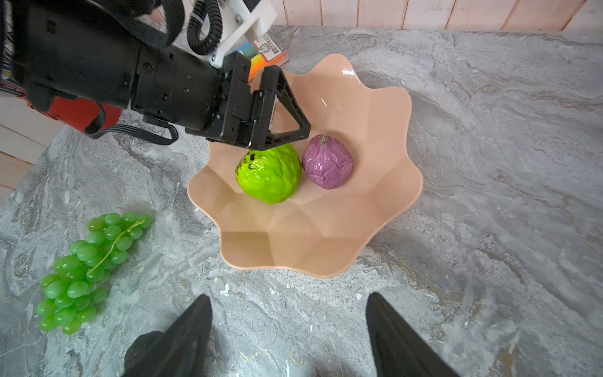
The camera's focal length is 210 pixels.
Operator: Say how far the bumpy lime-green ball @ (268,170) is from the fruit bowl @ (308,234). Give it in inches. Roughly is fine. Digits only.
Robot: 3
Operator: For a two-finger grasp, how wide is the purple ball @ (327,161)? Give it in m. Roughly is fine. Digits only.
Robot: 0.06
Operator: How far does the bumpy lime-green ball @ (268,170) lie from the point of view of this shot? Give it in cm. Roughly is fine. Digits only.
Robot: 23
